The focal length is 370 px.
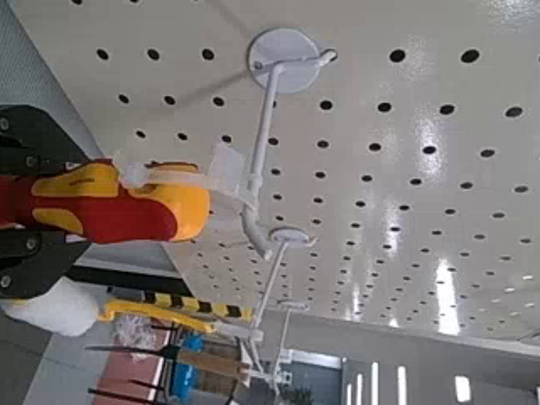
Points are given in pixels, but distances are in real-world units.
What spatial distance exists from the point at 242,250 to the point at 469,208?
0.191m

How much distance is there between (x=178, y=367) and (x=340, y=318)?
71.64 inches

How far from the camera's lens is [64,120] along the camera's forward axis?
278mm

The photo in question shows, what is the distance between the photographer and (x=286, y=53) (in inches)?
6.62

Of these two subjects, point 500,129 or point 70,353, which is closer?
point 500,129

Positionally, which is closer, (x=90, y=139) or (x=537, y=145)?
(x=537, y=145)

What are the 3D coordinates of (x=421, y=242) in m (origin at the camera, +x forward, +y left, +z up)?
(0.290, -0.115, -0.031)

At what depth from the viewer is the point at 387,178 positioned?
0.233m

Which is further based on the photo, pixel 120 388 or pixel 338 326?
pixel 120 388

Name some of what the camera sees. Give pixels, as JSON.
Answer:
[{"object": "white hook", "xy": [274, 93]}]

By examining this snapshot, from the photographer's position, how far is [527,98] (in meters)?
0.174

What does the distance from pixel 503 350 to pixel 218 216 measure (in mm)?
2253

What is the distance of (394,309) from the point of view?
16.60 inches

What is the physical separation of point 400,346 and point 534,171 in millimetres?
2285

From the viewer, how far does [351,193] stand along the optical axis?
0.251 metres

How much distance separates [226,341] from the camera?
2.483m

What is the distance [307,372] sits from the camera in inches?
175.35

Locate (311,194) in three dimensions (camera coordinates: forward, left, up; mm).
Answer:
(259, -28, 5)
